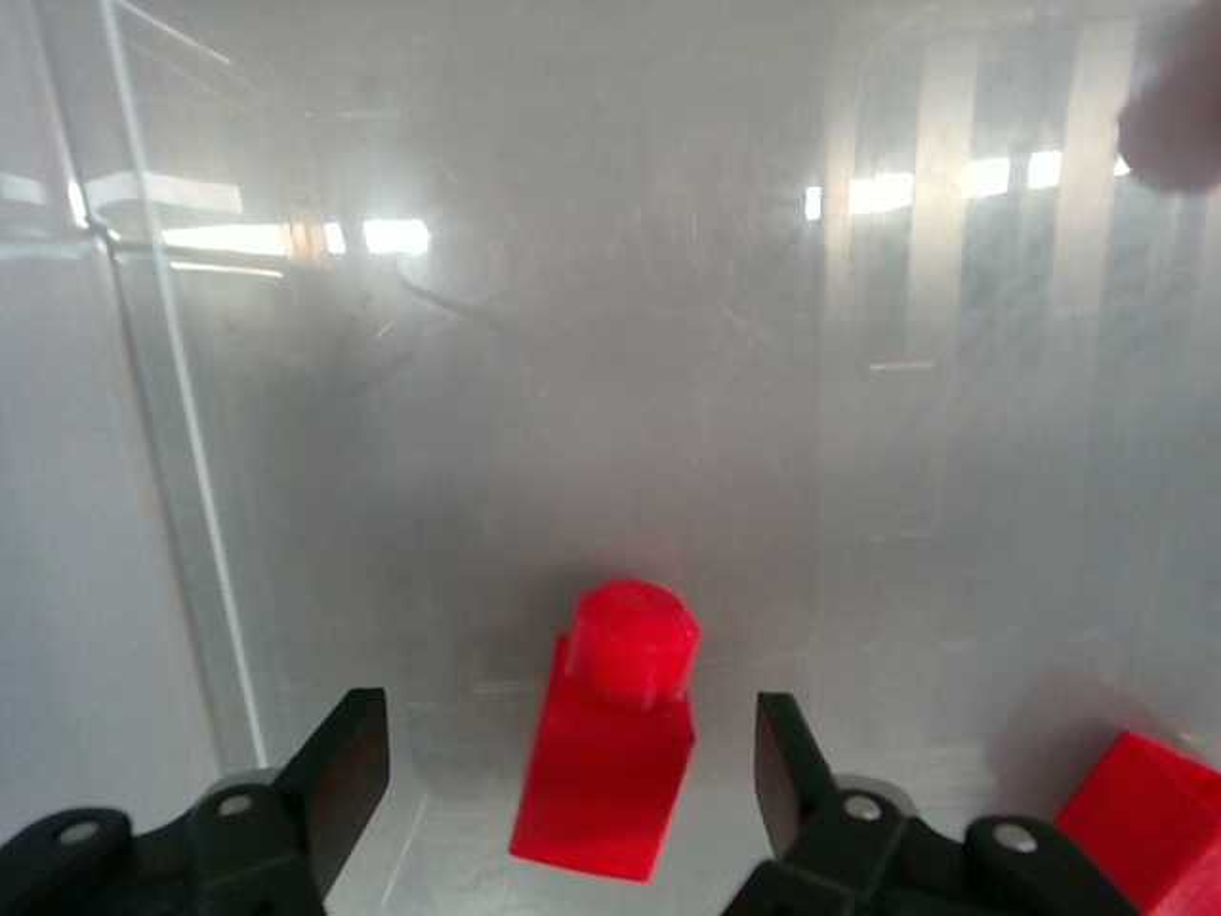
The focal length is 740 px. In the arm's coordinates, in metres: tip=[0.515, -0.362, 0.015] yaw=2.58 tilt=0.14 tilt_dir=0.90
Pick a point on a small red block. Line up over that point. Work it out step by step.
Small red block: at (607, 762)
Spot straight below the gripper: (570, 745)
Error right in the image ≈ 0.009 m
Error up in the image ≈ 0.008 m, ignoring height (the point only appears below the landing spot because of the viewpoint)
Image right, in the arm's axes = (cos(yaw), sin(yaw)) = (cos(2.58), sin(2.58)) = (-0.846, 0.533)
Image up, in the arm's axes = (-sin(yaw), cos(yaw)) = (-0.533, -0.846)
Move = error right × image right + error up × image up = 0.009 × (-0.846, 0.533) + 0.008 × (-0.533, -0.846) = (-0.012, -0.002) m
Goal = tip + move = (0.515, -0.362) + (-0.012, -0.002) = (0.503, -0.364) m
Distance to move = √((-0.012)² + (-0.002)²) = 0.012 m
Lined up already (within 0.02 m)? 0.012 < 0.02, so yes
